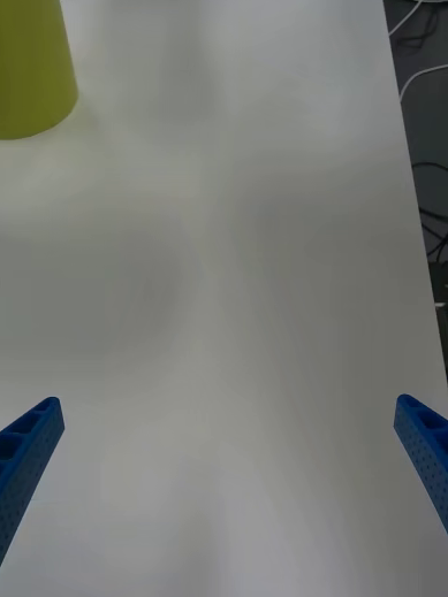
### What's the length of the vector from the point at x=89, y=37 to the point at x=121, y=16, in mm? Roughly is fine.
roughly 70 mm

### Estimate depth: the point at x=416, y=162. Answer in mm. Roughly is fine.
roughly 1666 mm

### What's farther from the viewpoint: the point at x=20, y=122 or the point at x=130, y=437?
the point at x=20, y=122

### Report the depth difference of the point at x=121, y=16 with respect to the point at x=366, y=306. Answer in mm. Roughly is fine.
roughly 256 mm

